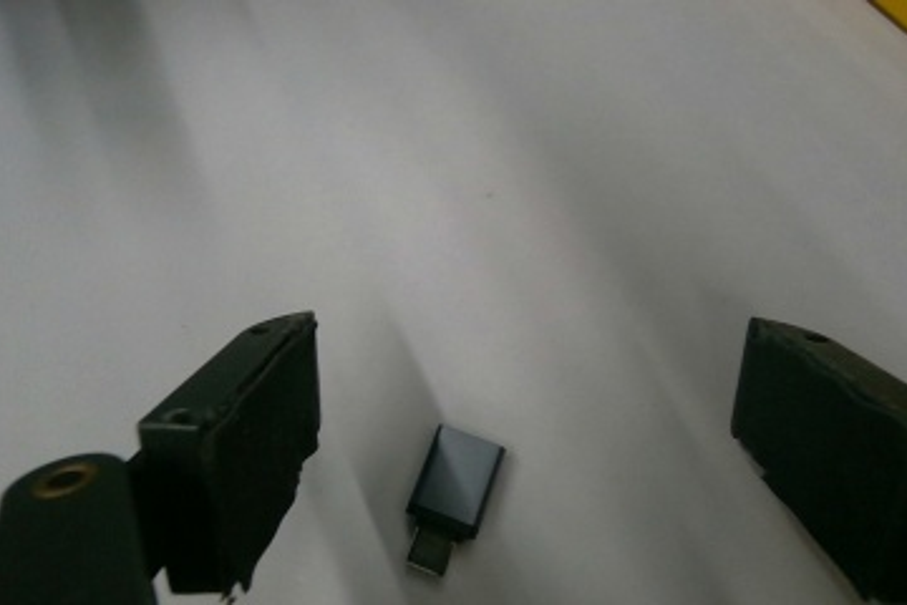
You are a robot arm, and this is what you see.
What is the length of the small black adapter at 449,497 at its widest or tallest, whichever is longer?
Lengthwise, the small black adapter at 449,497 comes in at around 3 centimeters.
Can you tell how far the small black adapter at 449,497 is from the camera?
The small black adapter at 449,497 lies at roughly 11 centimeters from the camera.
